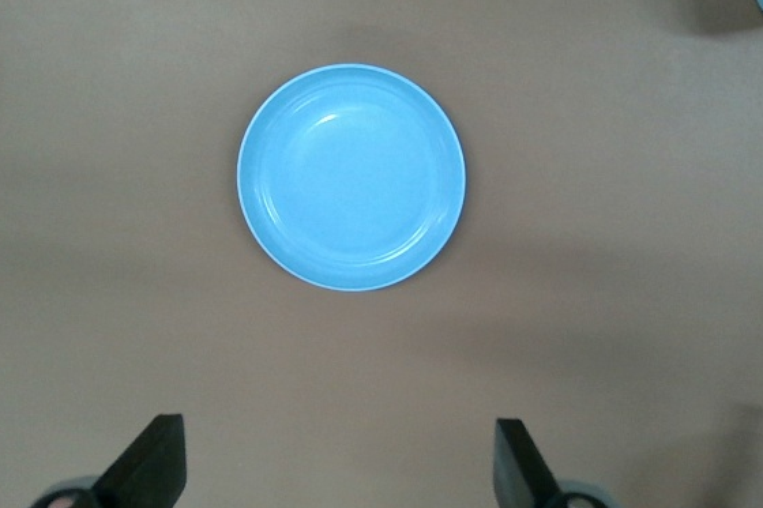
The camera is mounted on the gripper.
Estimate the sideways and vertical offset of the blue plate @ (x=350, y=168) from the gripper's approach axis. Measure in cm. 1.2 left, 8.7 up
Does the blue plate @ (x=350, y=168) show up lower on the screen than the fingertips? no
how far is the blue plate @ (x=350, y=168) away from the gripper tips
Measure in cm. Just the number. 33.3
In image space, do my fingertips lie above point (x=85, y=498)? yes
